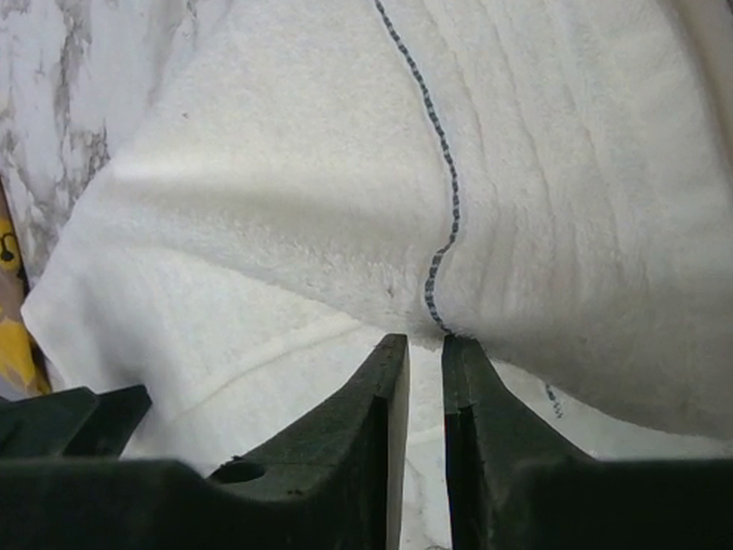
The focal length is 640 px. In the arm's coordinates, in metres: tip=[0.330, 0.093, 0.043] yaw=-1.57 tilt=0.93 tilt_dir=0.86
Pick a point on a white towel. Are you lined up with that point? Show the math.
White towel: pixel (450, 148)
Spot straight below the gripper: (478, 326)
Error right in the picture: about -0.016 m
Error up in the picture: about 0.042 m
Picture right, in the arm's axes = (cos(yaw), sin(yaw)) = (cos(-1.57), sin(-1.57)) = (0.001, -1.000)
Picture up, in the arm's axes = (-sin(yaw), cos(yaw)) = (1.000, 0.001)
Move = error right * picture right + error up * picture up = -0.016 * (0.001, -1.000) + 0.042 * (1.000, 0.001) = (0.042, 0.016) m
Goal = tip + move = (0.330, 0.093) + (0.042, 0.016) = (0.372, 0.109) m
Length of the move = sqrt(0.042^2 + 0.016^2) = 0.045 m
Lined up (within 0.02 m)? 0.045 >= 0.02, so no
